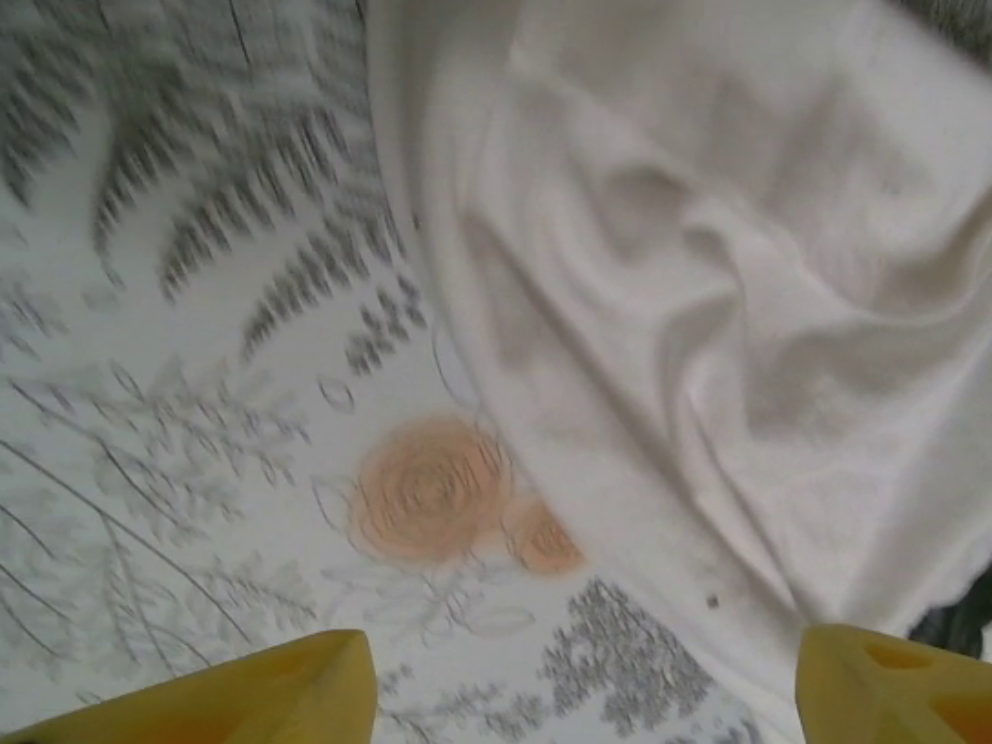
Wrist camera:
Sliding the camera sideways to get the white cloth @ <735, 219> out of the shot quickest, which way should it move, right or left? left
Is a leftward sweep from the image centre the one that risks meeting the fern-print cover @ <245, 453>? yes
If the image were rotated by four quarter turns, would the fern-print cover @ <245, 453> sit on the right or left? left
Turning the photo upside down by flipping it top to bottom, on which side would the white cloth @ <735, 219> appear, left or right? right
